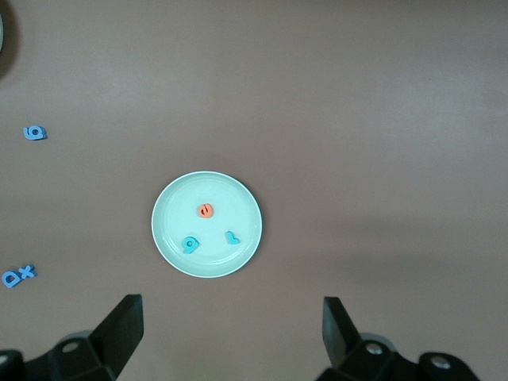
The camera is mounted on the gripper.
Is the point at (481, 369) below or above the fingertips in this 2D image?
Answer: In the 2D image, the point at (481, 369) is below the fingertips.
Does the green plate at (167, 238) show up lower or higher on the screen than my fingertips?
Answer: The green plate at (167, 238) is higher in the photo.
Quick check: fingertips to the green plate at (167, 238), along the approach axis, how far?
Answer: The green plate at (167, 238) lies ahead of the gripper tips, along the gripper axis, by 40.1 centimeters.
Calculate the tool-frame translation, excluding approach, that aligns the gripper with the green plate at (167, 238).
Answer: Aligning the claw with the green plate at (167, 238) in gripper coordinates takes 15.0 centimeters to the left and 7.4 centimeters down.
